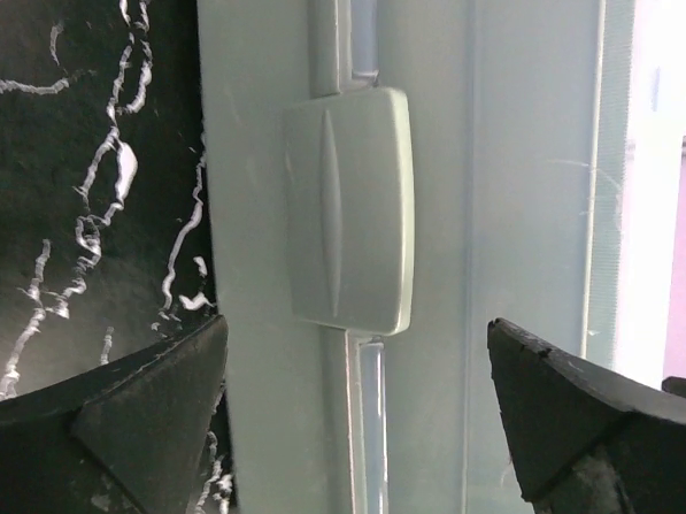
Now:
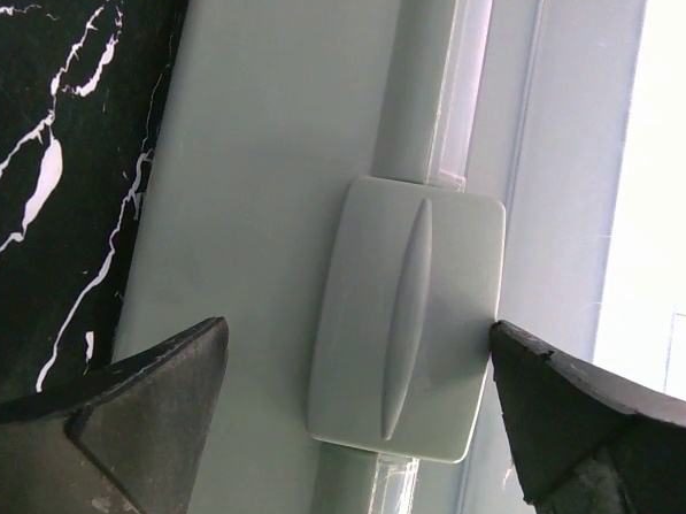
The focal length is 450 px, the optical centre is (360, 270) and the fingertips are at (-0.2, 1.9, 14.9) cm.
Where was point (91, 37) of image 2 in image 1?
[127, 70]
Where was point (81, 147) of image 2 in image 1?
[145, 142]
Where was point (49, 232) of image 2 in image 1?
[142, 200]
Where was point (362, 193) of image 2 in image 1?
[287, 122]
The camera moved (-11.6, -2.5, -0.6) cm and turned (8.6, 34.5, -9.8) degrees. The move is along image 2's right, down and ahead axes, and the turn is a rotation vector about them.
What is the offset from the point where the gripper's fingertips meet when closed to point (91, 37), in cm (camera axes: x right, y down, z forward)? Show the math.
Match in image 1: (127, 70)
Lens distortion: small
Corrected for the turn = (127, 70) rotated by (-8.6, -34.5, 9.8) degrees = (-330, -59)
Disparity in x = -330 - 91 = -421 px
Pixels from centre = -330 - 360 = -690 px
Depth = (focal length × move right - pixels from centre × move ahead) / disparity = (450 × (-11.6) - (-690) × (-0.6)) / (-421) = (-5220 - 414) / (-421) = -5634 / (-421) = 13.4 cm
Right of the camera ≈ -8.1 cm
Down from the camera ≈ -7.1 cm
From the fingertips = (right, down, depth) - fingertips = (-8.1, -7.1, 13.4) - (-0.2, 1.9, 14.9) = (-7.9, -9.0, -1.5) cm
Between the fingers? no
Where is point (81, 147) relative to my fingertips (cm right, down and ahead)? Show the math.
Match in image 1: (145, 142)
Lens distortion: small
Corrected for the turn = (145, 142) rotated by (-8.6, -34.5, 9.8) degrees = (-330, 59)
Disparity in x = -330 - 81 = -411 px
Pixels from centre = -330 - 360 = -690 px
Depth = (focal length × move right - pixels from centre × move ahead) / disparity = (450 × (-11.6) - (-690) × (-0.6)) / (-411) = (-5220 - 414) / (-411) = -5634 / (-411) = 13.7 cm
Right of the camera = (x - centre x) × depth / focal length = (81 - 360) × 13.7 / 450 = -8.5 cm
Down from the camera = (y - centre y) × depth / focal length = (147 - 270) × 13.7 / 450 = -3.7 cm
From the fingertips = (right, down, depth) - fingertips = (-8.5, -3.7, 13.7) - (-0.2, 1.9, 14.9) = (-8.3, -5.6, -1.2) cm
Between the fingers? no
